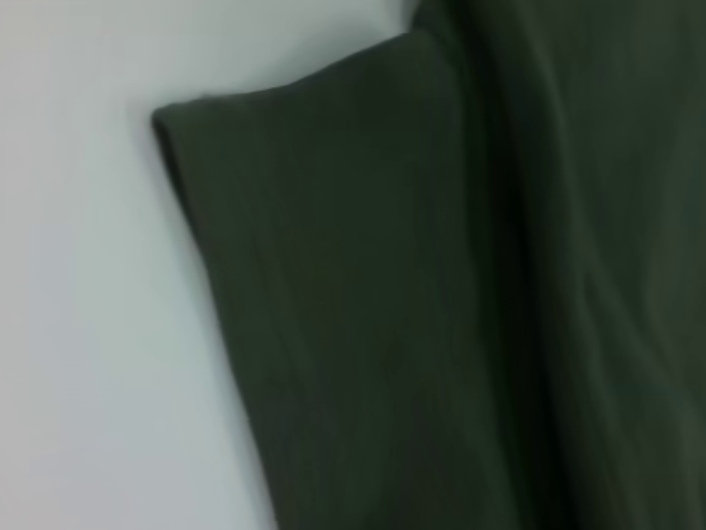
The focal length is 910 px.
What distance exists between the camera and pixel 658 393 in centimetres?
23.4

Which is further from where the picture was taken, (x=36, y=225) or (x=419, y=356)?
(x=419, y=356)

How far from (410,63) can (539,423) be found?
97mm

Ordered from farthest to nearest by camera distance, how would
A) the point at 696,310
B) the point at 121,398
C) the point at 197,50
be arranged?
the point at 696,310 > the point at 197,50 > the point at 121,398

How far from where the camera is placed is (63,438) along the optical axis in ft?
0.547

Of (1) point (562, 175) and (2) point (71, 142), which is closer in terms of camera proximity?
(2) point (71, 142)

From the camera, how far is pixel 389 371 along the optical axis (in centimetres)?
20.9

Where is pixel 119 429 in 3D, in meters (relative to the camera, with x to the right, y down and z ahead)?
(-0.045, 0.032, 0.173)

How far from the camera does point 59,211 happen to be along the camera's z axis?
18.1 cm

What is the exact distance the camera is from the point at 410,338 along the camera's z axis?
21.5 centimetres

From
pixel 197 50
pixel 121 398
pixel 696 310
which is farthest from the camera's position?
pixel 696 310

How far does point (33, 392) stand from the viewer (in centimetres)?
16.7

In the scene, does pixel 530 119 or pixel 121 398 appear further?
pixel 530 119

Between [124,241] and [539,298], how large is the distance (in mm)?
104

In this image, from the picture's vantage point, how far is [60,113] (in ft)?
0.615

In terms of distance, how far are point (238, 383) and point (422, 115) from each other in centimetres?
9.0

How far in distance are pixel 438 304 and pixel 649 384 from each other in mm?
58

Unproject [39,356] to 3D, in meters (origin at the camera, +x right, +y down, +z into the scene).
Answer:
(-0.059, 0.017, 0.169)

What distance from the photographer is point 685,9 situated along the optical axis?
31.8 cm

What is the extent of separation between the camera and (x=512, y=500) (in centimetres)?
21.4

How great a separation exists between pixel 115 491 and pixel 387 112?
0.380 feet

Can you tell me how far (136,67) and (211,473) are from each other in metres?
0.090

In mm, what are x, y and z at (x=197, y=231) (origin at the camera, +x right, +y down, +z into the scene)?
(-33, -7, 194)
